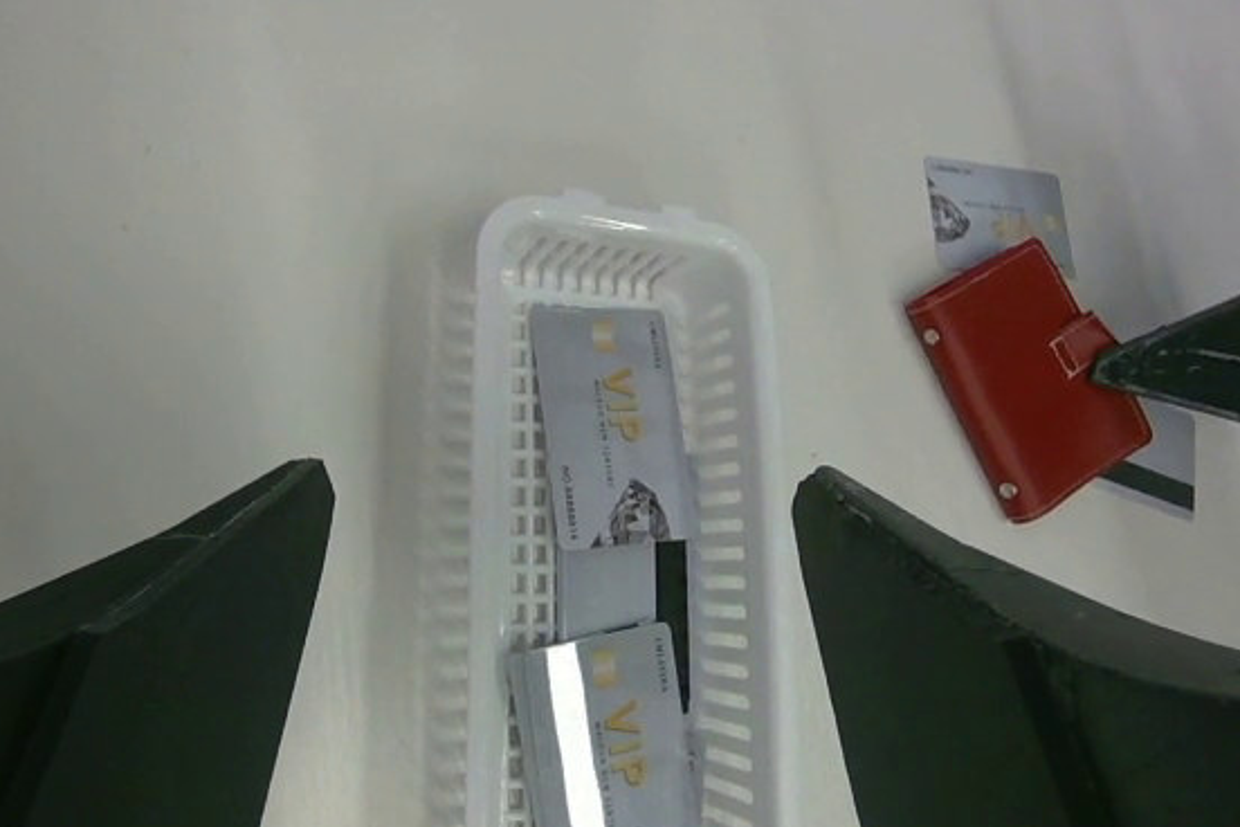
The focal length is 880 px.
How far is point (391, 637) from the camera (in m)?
0.277
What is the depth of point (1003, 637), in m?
0.079
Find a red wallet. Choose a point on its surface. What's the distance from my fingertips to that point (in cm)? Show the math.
Where the fingertips would meet: at (556, 490), depth ~ 14.9 cm
Red wallet: at (1005, 335), depth ~ 37.4 cm
Ahead = object depth - fingertip depth = 37.4 - 14.9 = 22.5 cm
Right of the fingertips ~ 19.4 cm
Down from the fingertips ~ -3.7 cm
Straight-line distance = sqrt(ahead**2 + right**2 + down**2) = sqrt(22.5**2 + 19.4**2 + (-3.7)**2) = 29.9 cm
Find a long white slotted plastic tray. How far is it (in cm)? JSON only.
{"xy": [571, 250], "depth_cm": 30.3}
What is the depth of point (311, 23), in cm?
30.7
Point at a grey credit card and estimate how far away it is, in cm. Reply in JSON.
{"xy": [985, 207], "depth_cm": 40.8}
